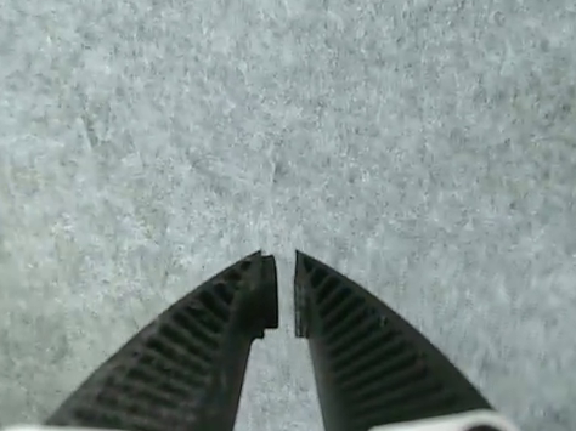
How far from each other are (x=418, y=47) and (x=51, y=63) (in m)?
0.151

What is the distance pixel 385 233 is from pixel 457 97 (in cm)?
6.2

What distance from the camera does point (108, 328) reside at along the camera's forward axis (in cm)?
25.3

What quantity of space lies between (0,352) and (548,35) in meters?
0.272

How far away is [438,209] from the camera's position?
226mm

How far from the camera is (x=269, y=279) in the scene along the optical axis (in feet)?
0.420

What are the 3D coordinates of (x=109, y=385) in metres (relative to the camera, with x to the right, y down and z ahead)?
(-0.029, 0.027, 0.092)

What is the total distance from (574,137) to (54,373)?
0.808 ft

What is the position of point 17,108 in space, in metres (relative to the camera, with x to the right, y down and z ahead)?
(-0.115, -0.046, 0.237)

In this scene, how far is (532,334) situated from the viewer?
0.232 m

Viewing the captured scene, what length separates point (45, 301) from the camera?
0.833ft

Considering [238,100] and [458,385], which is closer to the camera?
[458,385]

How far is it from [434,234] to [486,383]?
0.225 ft

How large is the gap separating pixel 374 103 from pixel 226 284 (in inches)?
4.89

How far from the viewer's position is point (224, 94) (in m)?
0.225

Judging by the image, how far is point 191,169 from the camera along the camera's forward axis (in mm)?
233

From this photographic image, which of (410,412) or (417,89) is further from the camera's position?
(417,89)

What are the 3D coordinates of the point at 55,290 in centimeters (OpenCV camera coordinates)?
(-10.3, 3.3, 25.2)

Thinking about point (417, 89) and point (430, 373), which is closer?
point (430, 373)

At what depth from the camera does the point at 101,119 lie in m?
0.234

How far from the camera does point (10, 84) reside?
0.771ft
